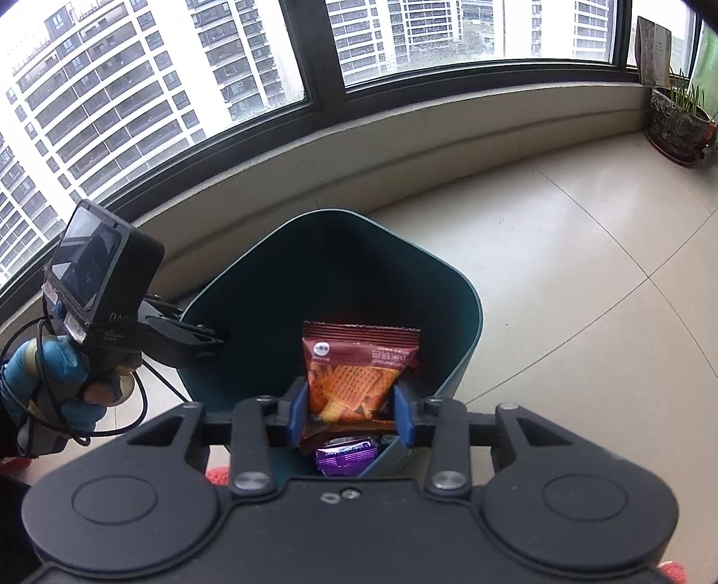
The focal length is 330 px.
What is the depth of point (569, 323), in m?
0.486
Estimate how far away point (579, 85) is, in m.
0.551
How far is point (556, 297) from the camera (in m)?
0.513
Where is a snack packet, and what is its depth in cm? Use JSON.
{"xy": [355, 364], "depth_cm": 13.3}
